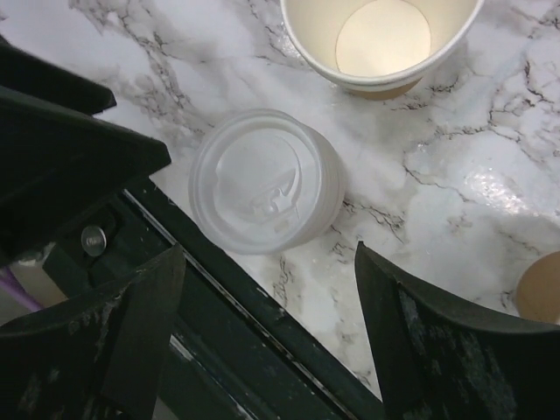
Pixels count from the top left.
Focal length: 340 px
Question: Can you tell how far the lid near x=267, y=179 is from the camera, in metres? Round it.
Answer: About 0.23 metres from the camera.

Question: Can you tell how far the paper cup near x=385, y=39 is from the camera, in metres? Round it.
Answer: About 0.24 metres from the camera.

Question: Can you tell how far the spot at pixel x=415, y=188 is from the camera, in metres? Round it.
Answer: About 0.25 metres from the camera.

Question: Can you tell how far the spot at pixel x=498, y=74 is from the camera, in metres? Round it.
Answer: About 0.22 metres from the camera.

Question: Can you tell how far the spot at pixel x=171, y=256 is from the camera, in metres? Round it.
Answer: About 0.13 metres from the camera.

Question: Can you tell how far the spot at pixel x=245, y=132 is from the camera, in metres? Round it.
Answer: About 0.23 metres from the camera.

